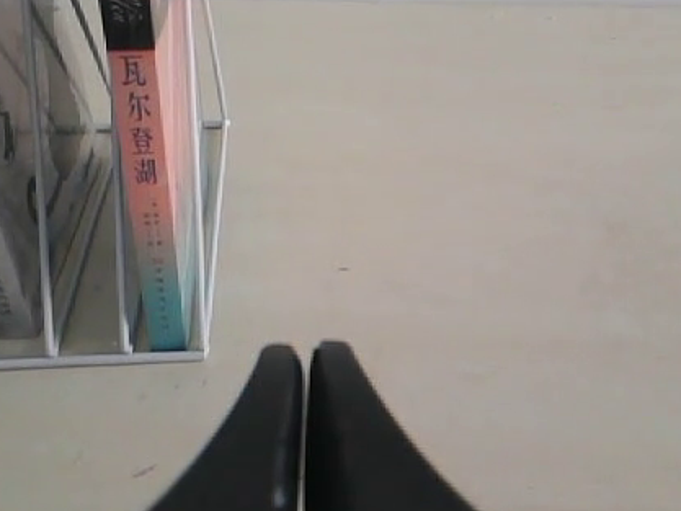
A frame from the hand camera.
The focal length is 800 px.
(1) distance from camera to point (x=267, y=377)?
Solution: 105 millimetres
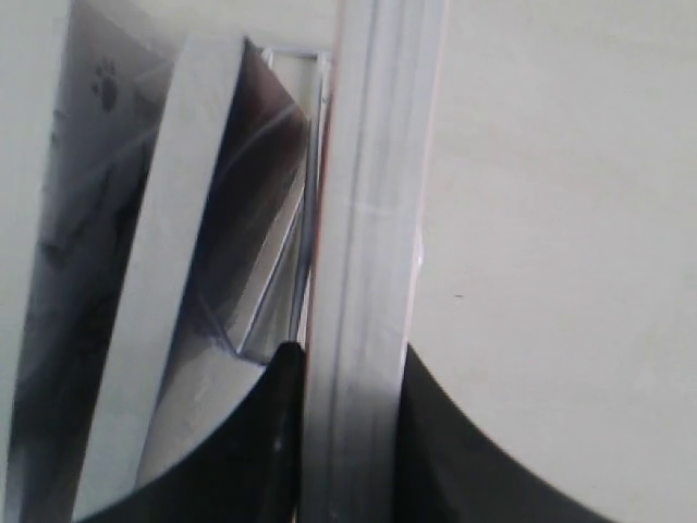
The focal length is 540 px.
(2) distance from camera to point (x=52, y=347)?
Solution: 119 millimetres
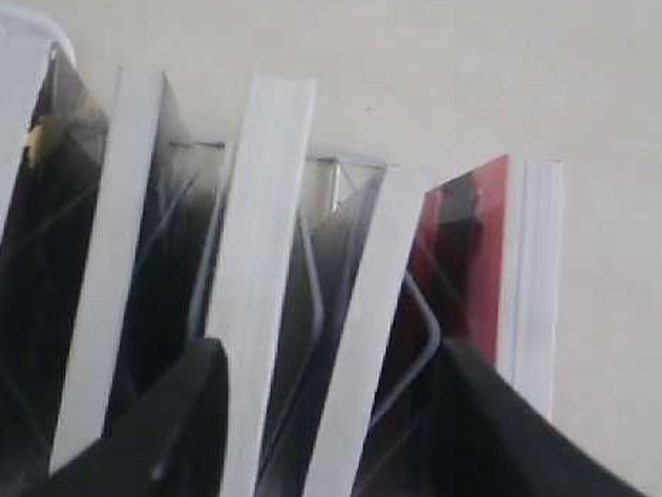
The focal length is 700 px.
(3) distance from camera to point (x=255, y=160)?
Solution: 182 millimetres
